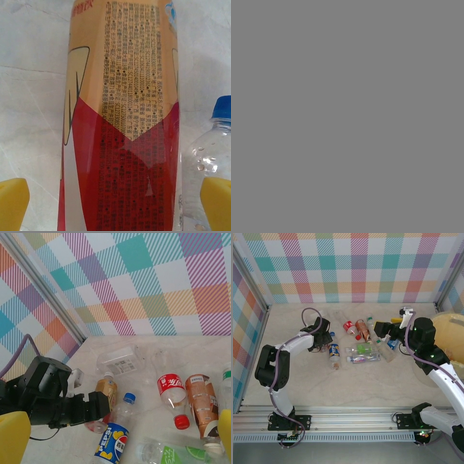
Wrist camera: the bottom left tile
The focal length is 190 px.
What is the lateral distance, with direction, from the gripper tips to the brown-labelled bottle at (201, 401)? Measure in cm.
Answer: Right: 16.5 centimetres.
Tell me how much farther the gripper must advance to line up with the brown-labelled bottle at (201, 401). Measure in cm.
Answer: Approximately 23.7 centimetres.
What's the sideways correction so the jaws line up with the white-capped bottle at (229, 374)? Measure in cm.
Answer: Right: 24.1 centimetres.
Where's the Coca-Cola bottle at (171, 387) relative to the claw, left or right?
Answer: Right.
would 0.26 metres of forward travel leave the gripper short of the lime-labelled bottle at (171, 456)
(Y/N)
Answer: N.
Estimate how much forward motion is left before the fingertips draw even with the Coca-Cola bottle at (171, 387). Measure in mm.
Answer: Approximately 291 millimetres.
